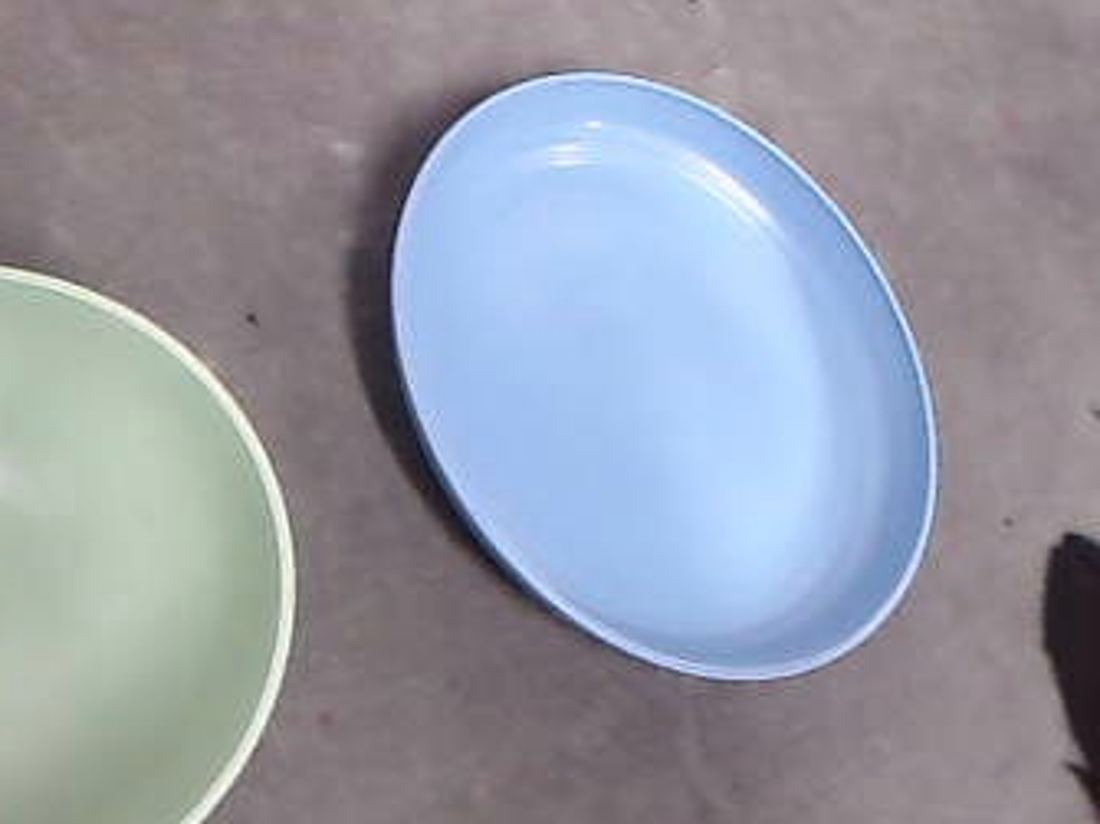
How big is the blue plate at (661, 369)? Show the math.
True size ≈ 19.7 cm
Opposite edges: (477, 103), (843, 652)
Size in pixels = √((843 - 477)² + (652 - 103)²) = 660 px
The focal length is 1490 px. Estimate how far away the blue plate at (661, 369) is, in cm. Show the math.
Distance = focal length · true size / size in pixels = 1490 · 19.7 / 660 = 44.5 cm
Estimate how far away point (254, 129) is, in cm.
45.1
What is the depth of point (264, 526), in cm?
35.1
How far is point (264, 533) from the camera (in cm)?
35.0
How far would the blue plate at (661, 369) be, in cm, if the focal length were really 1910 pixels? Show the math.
Distance = focal length · true size / size in pixels = 1910 · 19.7 / 660 = 57.0 cm
